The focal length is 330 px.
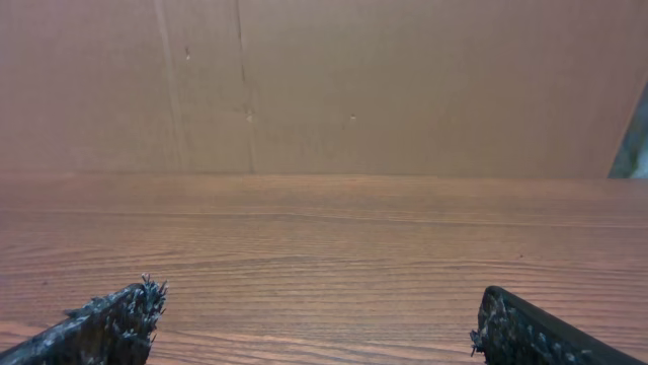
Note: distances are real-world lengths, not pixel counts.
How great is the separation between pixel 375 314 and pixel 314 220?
190 millimetres

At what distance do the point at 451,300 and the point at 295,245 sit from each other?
19.5cm

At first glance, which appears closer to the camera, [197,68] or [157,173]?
[197,68]

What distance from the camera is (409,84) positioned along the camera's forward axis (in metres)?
0.561

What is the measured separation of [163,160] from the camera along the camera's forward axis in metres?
0.659

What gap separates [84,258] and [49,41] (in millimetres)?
428

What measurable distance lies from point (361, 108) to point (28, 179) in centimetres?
67.7

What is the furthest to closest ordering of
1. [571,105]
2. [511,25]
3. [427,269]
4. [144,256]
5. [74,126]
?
[74,126] → [571,105] → [511,25] → [144,256] → [427,269]

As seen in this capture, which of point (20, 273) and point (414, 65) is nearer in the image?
point (20, 273)

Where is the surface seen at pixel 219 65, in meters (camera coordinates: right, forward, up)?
(-0.179, 0.576, 0.202)

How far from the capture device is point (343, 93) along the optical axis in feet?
1.894

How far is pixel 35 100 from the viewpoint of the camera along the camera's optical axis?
631 millimetres

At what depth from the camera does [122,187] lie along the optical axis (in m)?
0.611

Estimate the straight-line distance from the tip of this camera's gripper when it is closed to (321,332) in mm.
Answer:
237

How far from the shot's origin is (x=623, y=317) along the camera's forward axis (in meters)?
0.310

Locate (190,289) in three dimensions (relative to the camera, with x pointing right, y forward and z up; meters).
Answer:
(-0.144, 0.362, -0.120)

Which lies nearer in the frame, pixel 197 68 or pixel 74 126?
pixel 197 68

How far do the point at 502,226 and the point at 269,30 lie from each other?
47.0 centimetres

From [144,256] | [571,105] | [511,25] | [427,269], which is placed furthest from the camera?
[571,105]

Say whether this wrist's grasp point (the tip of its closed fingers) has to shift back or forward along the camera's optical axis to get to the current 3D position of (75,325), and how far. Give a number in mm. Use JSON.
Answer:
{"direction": "back", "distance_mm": 29}

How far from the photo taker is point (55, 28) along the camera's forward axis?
1.882 ft

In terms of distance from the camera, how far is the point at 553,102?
55.2 centimetres

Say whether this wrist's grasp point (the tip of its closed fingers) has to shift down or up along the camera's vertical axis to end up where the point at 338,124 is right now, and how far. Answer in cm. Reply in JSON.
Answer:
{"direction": "up", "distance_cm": 13.8}

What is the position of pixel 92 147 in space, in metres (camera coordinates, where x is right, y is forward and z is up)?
(-0.464, 0.661, 0.067)

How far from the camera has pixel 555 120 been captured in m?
0.564

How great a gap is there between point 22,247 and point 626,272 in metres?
0.751

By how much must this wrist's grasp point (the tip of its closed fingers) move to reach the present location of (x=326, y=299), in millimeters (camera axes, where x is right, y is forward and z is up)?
(6, 247, -89)
